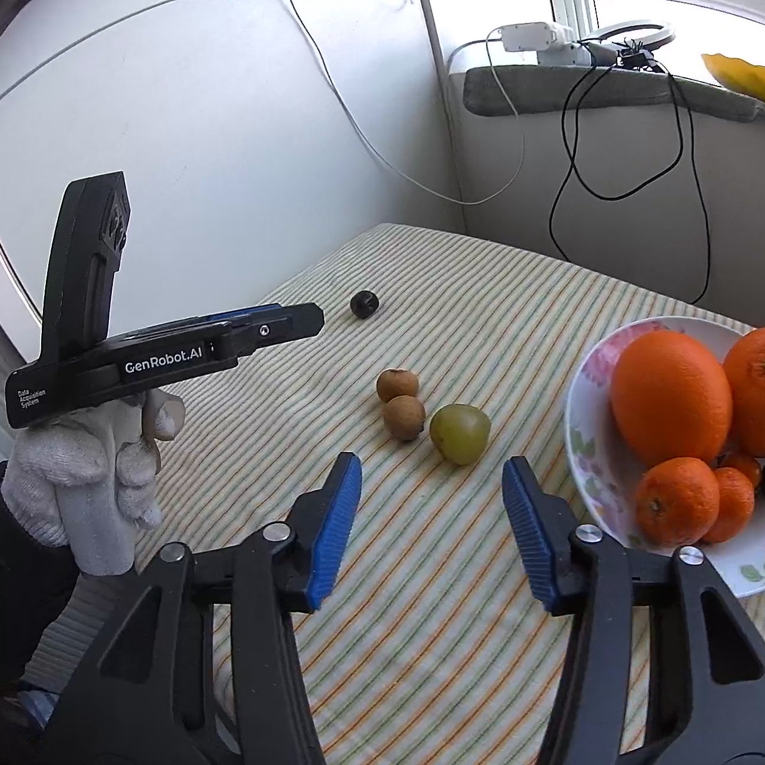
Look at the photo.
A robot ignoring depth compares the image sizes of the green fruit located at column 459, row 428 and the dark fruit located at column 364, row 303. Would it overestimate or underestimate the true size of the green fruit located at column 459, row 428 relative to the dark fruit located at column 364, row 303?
overestimate

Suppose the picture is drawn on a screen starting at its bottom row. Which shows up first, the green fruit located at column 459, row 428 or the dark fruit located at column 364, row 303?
the green fruit

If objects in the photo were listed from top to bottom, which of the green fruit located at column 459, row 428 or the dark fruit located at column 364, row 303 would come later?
the green fruit

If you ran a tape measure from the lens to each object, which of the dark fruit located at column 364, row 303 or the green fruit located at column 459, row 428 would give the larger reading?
the dark fruit

